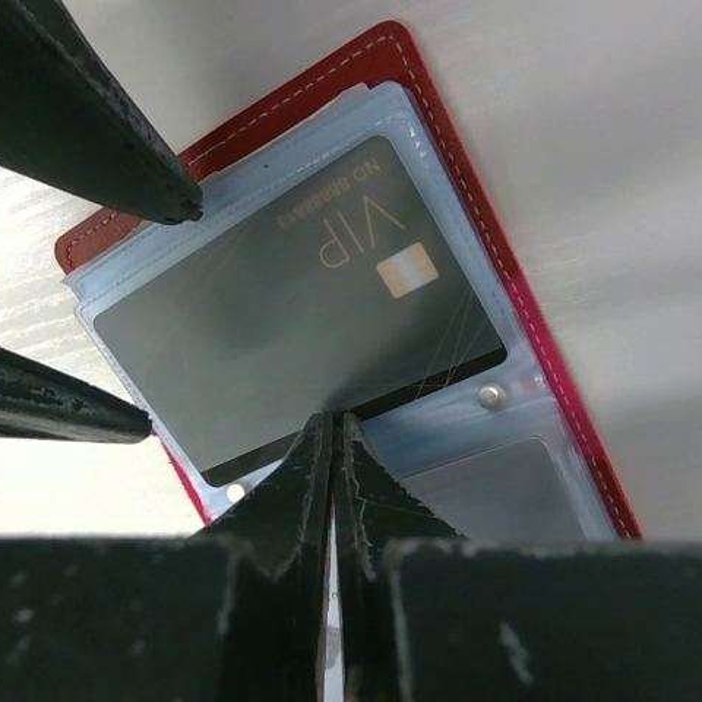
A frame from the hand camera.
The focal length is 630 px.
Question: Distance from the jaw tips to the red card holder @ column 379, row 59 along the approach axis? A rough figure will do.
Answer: Approximately 5cm.

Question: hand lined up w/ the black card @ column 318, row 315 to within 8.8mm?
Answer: No.

